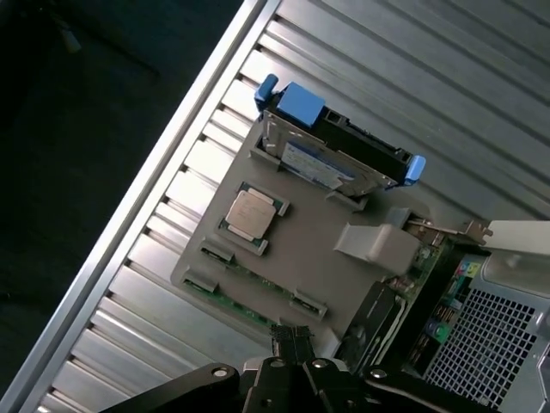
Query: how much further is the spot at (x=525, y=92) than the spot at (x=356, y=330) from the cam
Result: 6.7 cm.
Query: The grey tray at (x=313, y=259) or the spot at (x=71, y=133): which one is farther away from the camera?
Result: the spot at (x=71, y=133)
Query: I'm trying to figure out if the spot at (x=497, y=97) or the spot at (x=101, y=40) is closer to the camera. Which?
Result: The spot at (x=497, y=97) is nearer.
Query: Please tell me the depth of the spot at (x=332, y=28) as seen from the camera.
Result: It's roughly 38.5 cm from the lens.
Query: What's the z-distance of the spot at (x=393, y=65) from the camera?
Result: I'd estimate 38.6 cm.
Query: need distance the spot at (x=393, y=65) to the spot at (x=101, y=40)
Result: Approximately 114.8 cm.
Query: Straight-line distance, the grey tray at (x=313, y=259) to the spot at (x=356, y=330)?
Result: That's roughly 8.4 cm.
